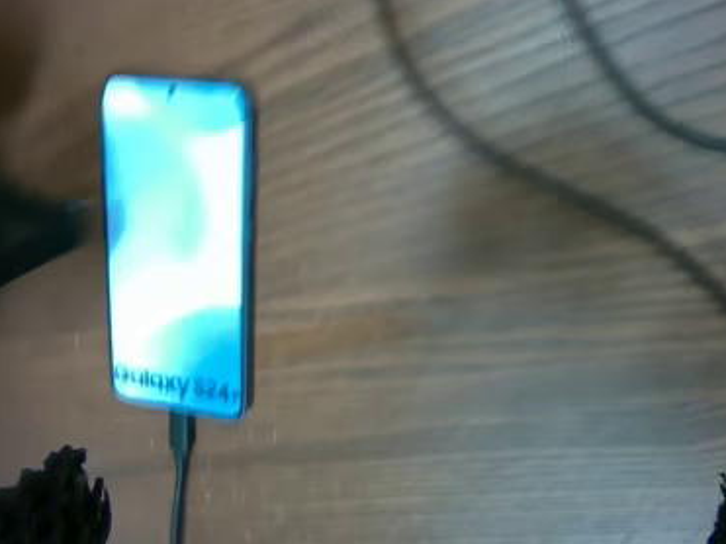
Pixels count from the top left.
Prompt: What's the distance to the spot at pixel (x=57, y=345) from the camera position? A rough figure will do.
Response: About 35 centimeters.

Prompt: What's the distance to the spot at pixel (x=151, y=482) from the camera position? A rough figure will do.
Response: About 35 centimeters.

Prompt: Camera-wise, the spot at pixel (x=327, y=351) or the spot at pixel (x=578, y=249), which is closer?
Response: The spot at pixel (x=578, y=249).

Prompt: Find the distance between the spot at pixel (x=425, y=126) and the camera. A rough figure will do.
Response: About 27 centimeters.

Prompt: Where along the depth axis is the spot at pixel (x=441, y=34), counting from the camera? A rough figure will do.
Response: About 26 centimeters.

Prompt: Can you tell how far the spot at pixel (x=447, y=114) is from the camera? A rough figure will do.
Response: About 26 centimeters.

